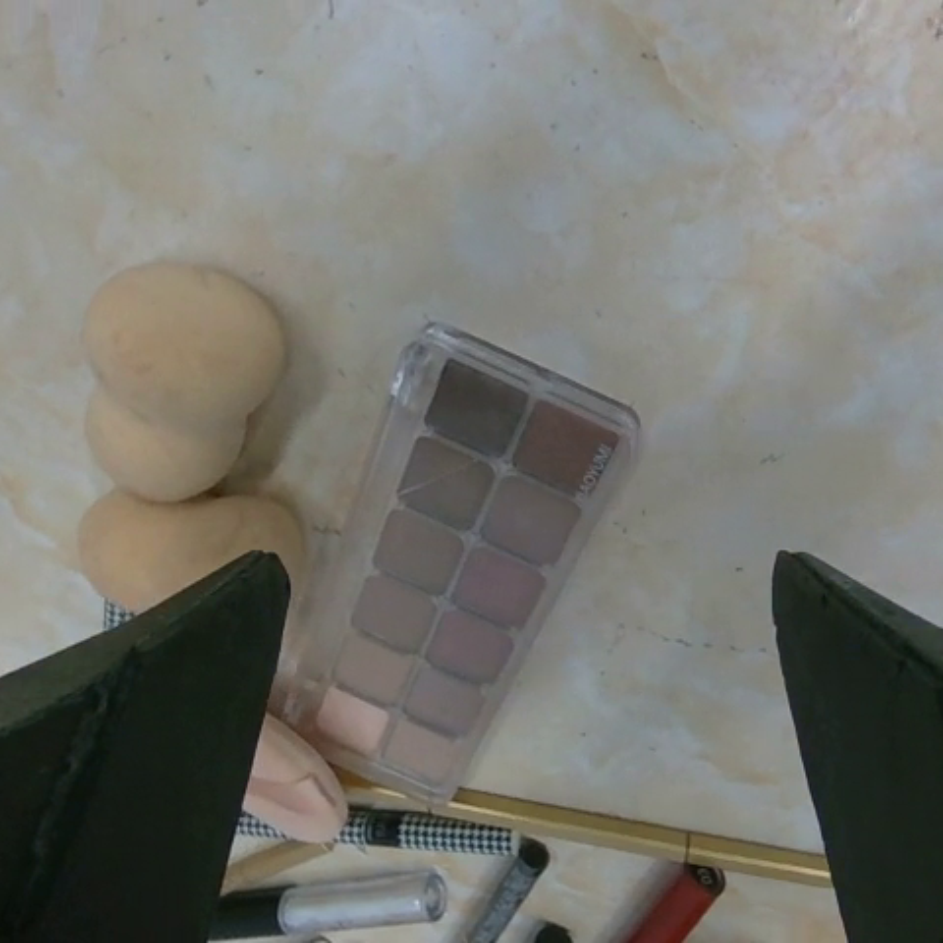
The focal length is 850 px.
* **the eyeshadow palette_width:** 5.3 cm.
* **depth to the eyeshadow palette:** 18.8 cm.
